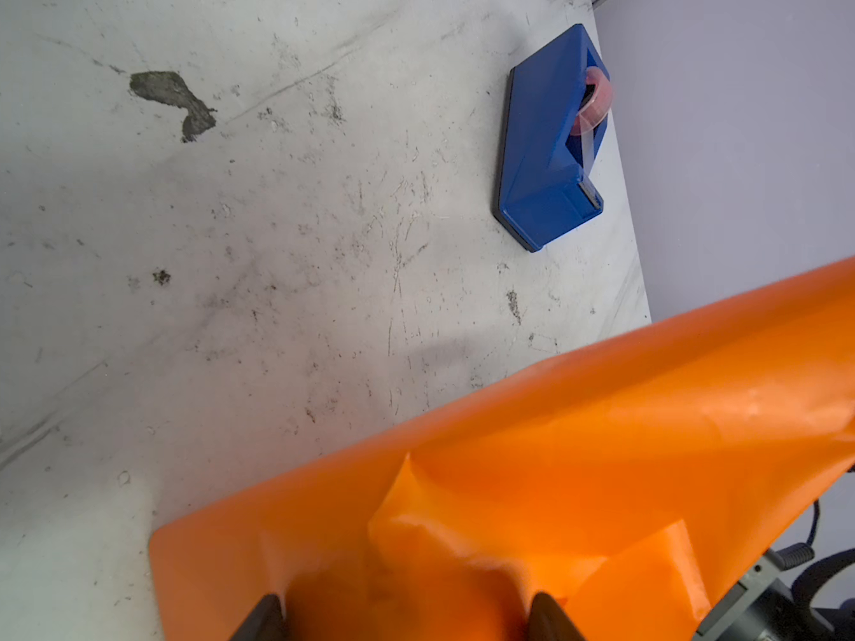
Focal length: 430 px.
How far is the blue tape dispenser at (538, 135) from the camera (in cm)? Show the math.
Actual span ≈ 7.7 cm
Edges: (503, 133), (601, 141)
Apparent span = √((601 − 503)² + (141 − 133)²) = 98 px
Depth = focal length × actual span ÷ apparent span = 430 × 7.7 ÷ 98 = 33.8 cm
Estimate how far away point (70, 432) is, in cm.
14.5
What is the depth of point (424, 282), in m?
0.277
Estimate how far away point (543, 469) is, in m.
0.086
